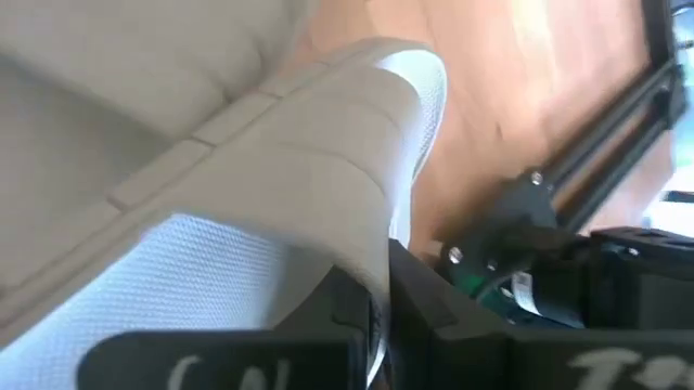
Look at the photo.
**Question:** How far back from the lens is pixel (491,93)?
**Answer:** 29 cm.

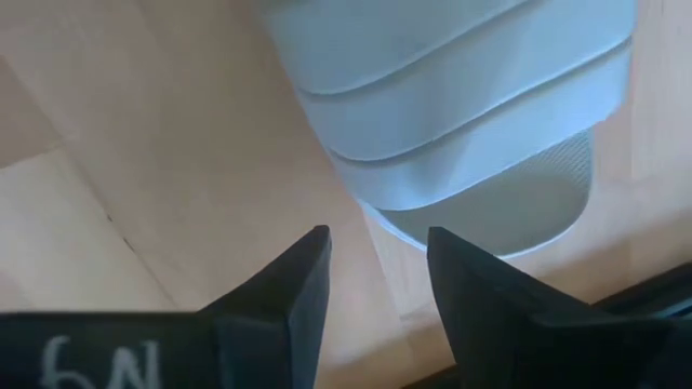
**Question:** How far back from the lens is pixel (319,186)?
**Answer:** 15 cm.

